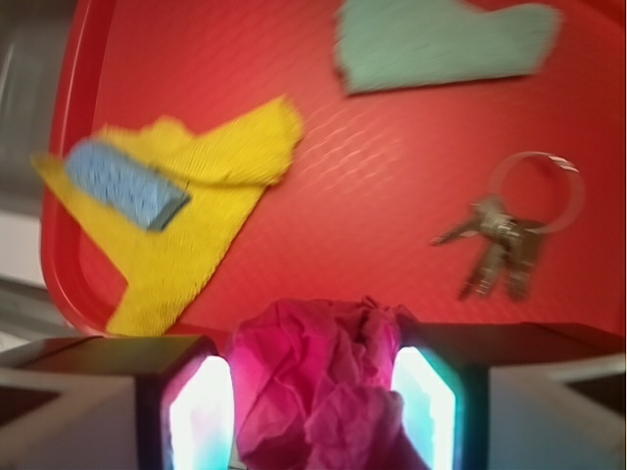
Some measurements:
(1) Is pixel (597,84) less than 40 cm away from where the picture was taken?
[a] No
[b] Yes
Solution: b
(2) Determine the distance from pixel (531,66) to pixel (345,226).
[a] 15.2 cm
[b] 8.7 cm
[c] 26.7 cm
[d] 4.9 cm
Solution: a
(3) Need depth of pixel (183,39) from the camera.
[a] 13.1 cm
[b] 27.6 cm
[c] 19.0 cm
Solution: c
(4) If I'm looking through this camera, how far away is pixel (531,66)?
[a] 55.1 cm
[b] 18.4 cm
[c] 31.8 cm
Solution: b
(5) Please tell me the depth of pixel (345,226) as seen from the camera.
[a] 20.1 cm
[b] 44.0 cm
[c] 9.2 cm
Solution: a
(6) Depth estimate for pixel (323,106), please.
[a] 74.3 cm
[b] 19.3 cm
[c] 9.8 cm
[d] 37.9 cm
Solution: b
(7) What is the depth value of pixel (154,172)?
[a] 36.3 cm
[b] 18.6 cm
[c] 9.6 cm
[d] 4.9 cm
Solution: b
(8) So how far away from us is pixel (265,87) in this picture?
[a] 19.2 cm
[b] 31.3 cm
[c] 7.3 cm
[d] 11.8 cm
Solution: a
